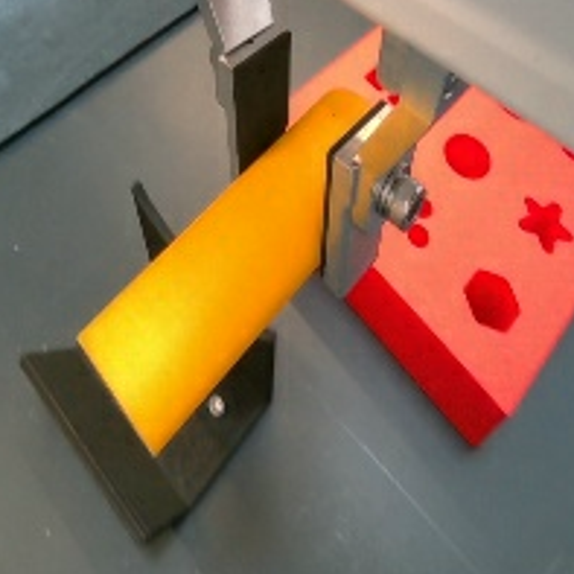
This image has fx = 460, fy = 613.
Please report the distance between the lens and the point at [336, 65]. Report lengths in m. Approx. 0.381 meters
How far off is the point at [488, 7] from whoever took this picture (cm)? Approx. 6.2 centimeters
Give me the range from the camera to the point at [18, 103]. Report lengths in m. Approx. 0.389 meters
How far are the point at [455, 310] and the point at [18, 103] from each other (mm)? Approx. 376 millimeters
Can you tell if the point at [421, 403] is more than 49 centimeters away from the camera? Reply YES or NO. NO
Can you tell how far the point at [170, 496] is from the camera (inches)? Approx. 10.6 inches
